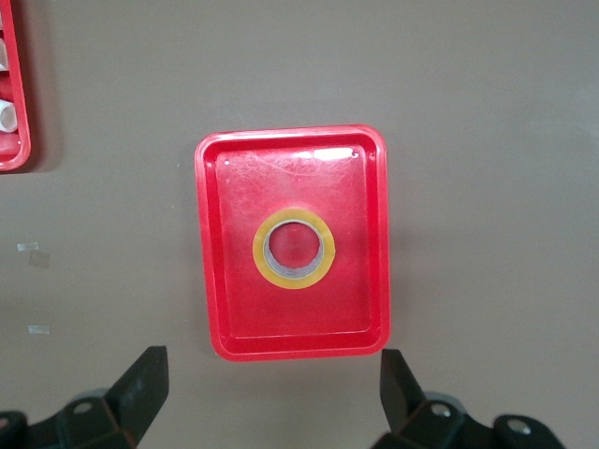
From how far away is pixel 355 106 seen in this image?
0.519m

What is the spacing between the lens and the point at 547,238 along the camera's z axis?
0.543 meters

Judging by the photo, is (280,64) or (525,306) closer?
(280,64)

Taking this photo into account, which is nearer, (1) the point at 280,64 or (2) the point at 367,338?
(1) the point at 280,64

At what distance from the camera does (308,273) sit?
502 mm

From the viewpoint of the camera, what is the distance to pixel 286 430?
583mm

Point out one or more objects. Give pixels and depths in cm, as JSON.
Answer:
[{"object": "red tray", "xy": [210, 281], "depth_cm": 51.9}]

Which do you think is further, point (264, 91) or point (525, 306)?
point (525, 306)

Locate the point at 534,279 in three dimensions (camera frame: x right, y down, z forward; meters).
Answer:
(0.358, 0.082, 0.551)

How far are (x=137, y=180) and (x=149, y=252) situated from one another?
10.9 centimetres

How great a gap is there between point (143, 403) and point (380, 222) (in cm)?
43.0

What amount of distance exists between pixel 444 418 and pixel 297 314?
1.524 ft

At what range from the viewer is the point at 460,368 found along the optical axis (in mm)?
569

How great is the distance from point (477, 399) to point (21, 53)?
85.6 cm

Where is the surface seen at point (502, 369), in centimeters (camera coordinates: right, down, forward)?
(31.8, 22.7, 56.9)

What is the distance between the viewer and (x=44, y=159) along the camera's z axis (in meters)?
0.528

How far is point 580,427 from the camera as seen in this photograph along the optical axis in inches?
22.89

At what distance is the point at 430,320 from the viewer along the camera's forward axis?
1.835ft
